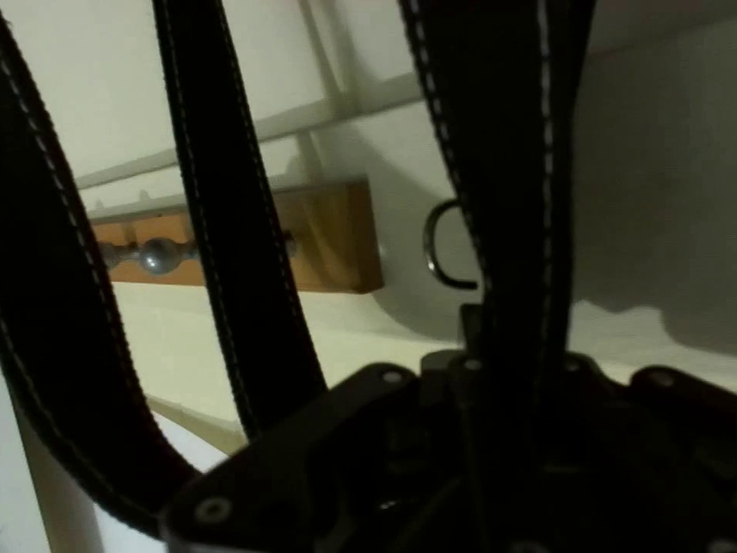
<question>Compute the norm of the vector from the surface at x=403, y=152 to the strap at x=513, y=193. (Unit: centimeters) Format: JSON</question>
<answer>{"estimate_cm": 9}</answer>
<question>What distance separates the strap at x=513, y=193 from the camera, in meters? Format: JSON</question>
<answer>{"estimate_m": 0.11}</answer>
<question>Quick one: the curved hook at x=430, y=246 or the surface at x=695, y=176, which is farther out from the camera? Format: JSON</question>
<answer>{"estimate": "curved hook at x=430, y=246"}</answer>
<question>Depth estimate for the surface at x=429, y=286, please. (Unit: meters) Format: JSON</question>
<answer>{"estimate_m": 0.21}</answer>
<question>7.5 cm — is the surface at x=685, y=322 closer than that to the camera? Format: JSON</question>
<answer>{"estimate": false}</answer>
